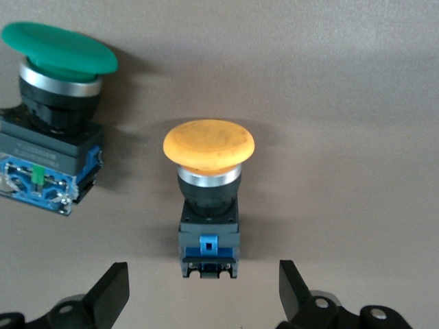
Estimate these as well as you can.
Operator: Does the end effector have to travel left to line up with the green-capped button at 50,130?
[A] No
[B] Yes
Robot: B
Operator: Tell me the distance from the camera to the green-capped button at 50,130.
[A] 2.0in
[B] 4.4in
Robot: B
